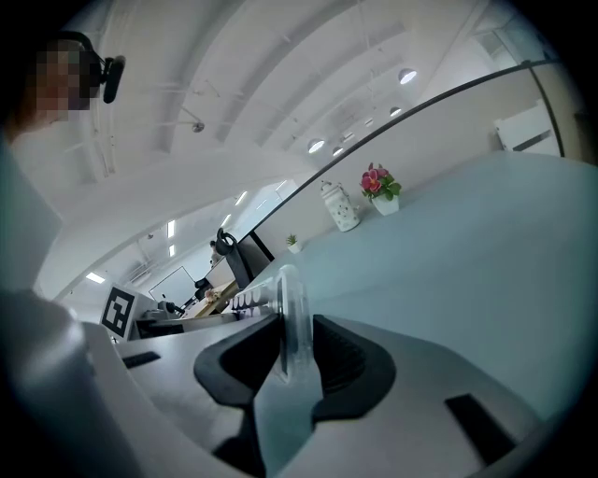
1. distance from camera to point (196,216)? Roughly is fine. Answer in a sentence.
Point (196,216) sits about 12 feet away.
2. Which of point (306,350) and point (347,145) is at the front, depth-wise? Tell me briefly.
Point (306,350), by the look of it.
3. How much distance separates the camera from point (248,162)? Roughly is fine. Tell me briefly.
Close to 11 feet.
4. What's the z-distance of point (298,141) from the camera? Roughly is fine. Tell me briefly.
14 feet, roughly.
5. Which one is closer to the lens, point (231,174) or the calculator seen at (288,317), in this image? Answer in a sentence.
Pretty sure it's the calculator seen at (288,317).
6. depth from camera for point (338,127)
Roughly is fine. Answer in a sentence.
I'd say 14 feet.
